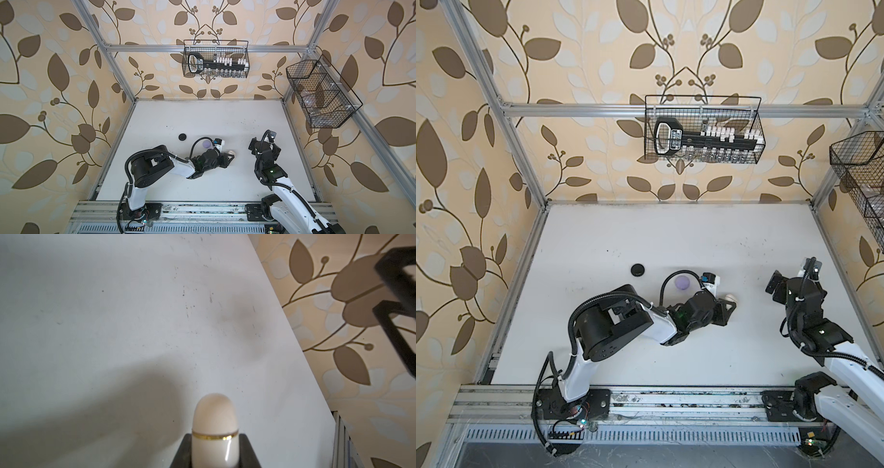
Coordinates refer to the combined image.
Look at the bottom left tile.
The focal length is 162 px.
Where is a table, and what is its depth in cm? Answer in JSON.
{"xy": [110, 307], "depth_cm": 12.2}
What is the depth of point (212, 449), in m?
0.07
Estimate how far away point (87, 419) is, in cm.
9.2
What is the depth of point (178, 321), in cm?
16.4
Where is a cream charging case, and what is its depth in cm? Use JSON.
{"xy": [214, 422], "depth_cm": 7.1}
